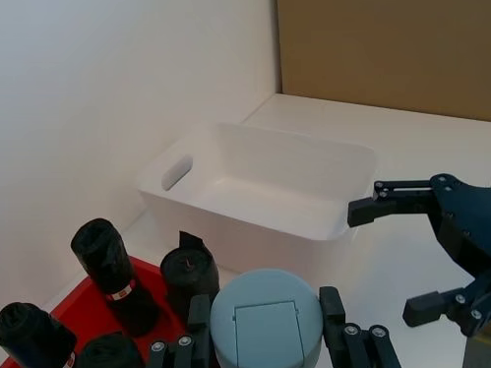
> Is the black roll @ (97, 246) more than 0.8 inches in width?
A. No B. Yes
B.
> Now find how far the white box @ (264, 194) is from the black roll @ (97, 246).
A. 13 inches B. 9 inches C. 19 inches D. 28 inches
A.
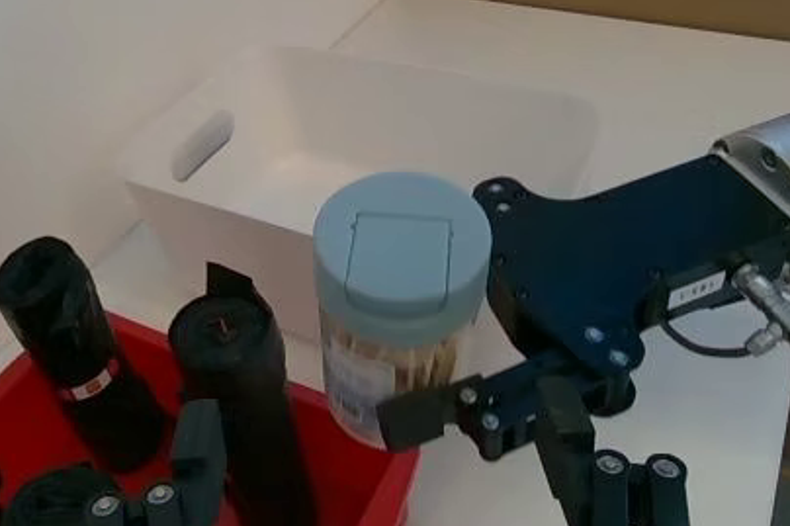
> Is the pale blue lid @ (403, 239) more than 1.4 inches in width?
A. No B. Yes
B.
> Now find how far the black roll @ (42, 290) is from the white box @ (229, 173).
A. 6 inches B. 3 inches C. 11 inches D. 20 inches
C.
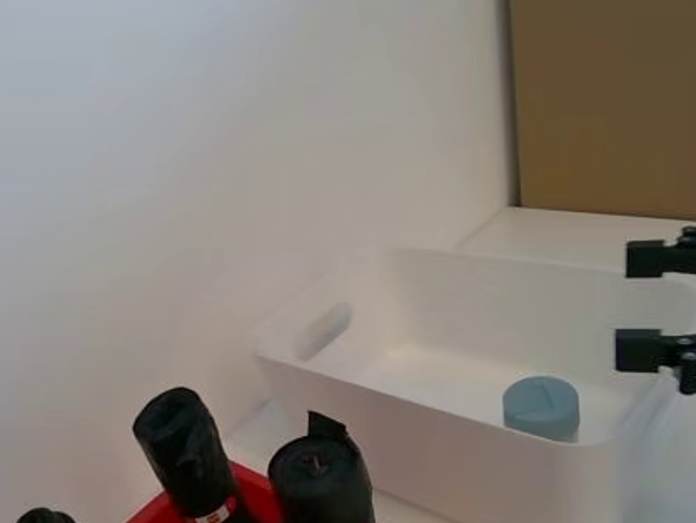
> Is the white box @ (408, 346) more than 5 inches in width?
A. Yes B. No
A.
> Now find how far the black roll @ (319, 473) is from the white box @ (408, 346).
A. 14 inches B. 41 inches C. 24 inches D. 9 inches
A.
